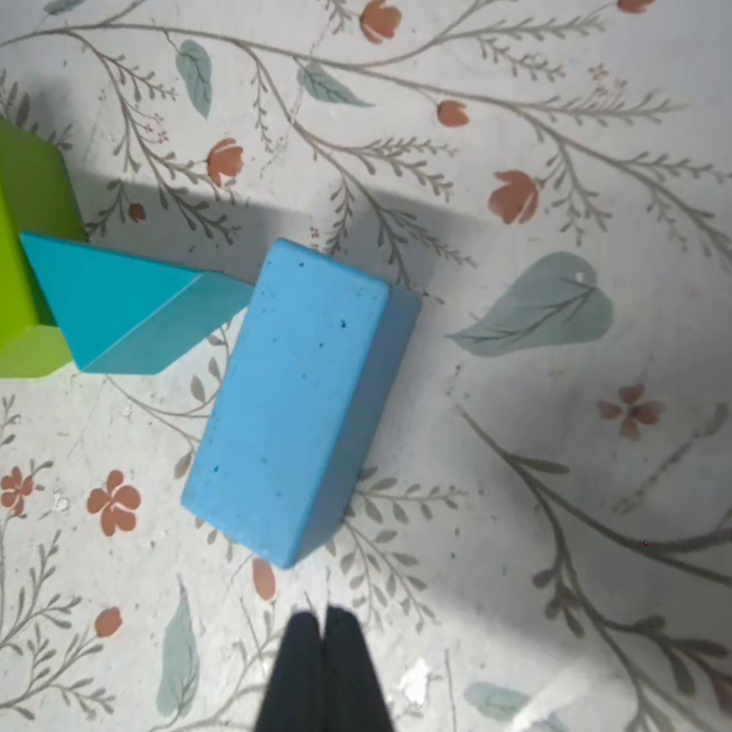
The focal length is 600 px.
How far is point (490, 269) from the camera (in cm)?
13.9
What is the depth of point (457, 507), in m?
0.136
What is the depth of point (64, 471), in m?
0.175
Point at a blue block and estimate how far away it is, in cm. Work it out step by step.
Position in the image: (322, 340)
Opposite edges: (246, 547), (348, 268)
Size in the image = √((348 − 246)² + (547 − 268)²) = 297 px
Actual size ≈ 5.7 cm
Depth = focal length × actual size / size in the image = 600 × 5.7 / 297 = 11.5 cm
